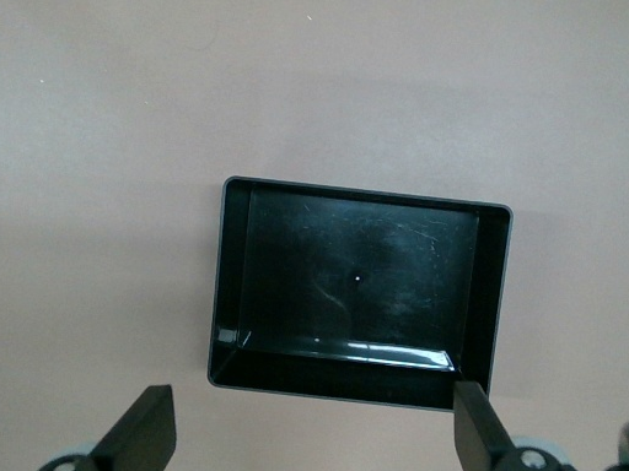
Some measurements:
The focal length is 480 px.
camera-to-box at (355, 195) distance: 599 mm
range to pixel (522, 221): 602 mm
pixel (415, 210) camera depth: 612 mm
lens-to-pixel (240, 297) distance: 641 mm
pixel (564, 398) depth: 620 mm
pixel (403, 142) depth from viewpoint: 606 mm
pixel (219, 28) depth from viewpoint: 613 mm
